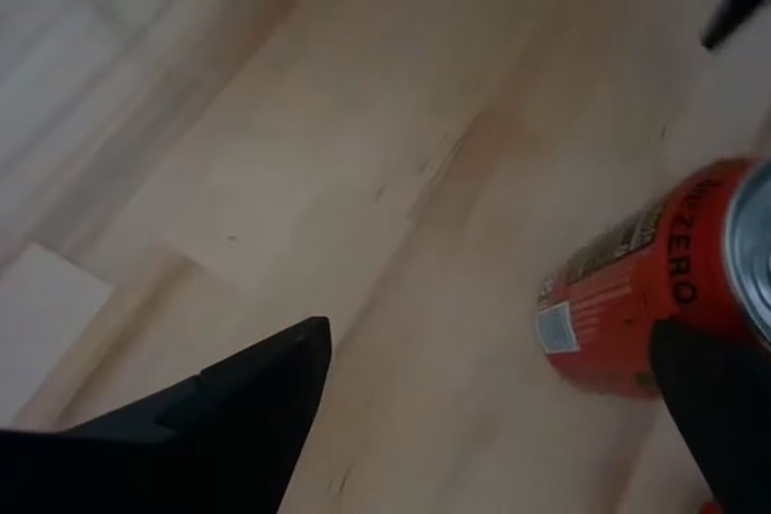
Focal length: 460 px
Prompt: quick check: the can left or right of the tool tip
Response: Right.

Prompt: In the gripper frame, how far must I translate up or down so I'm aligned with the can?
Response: 0.9 in up.

